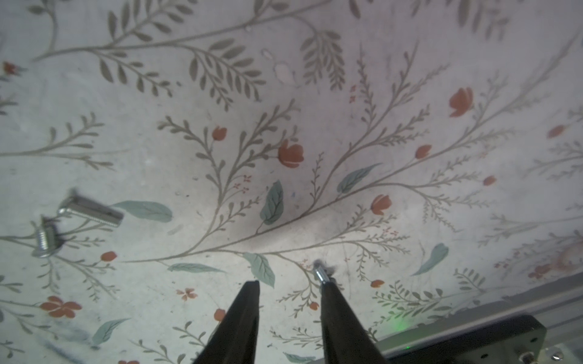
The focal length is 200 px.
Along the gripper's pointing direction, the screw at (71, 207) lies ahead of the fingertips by 0.01 meters.
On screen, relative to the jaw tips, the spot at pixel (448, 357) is lower.
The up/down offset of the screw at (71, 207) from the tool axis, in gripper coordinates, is 0.04 meters up.
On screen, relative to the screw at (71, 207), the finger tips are lower.
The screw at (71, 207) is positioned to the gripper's left.
